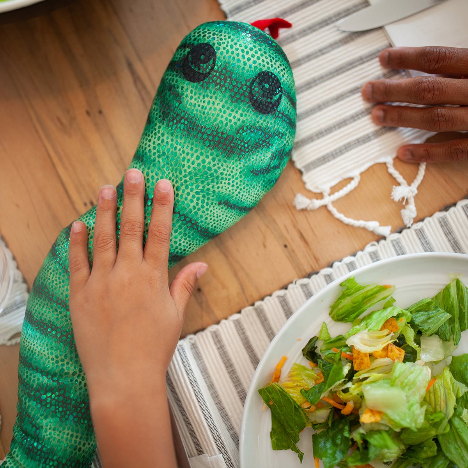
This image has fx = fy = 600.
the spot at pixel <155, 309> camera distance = 41.1 cm.
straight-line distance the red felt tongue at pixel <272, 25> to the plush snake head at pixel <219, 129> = 10.7 cm.
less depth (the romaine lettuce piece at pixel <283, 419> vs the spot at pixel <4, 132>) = The romaine lettuce piece at pixel <283, 419>.
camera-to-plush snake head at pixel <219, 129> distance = 42.6 cm.
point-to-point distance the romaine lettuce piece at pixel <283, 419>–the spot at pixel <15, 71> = 35.0 cm.
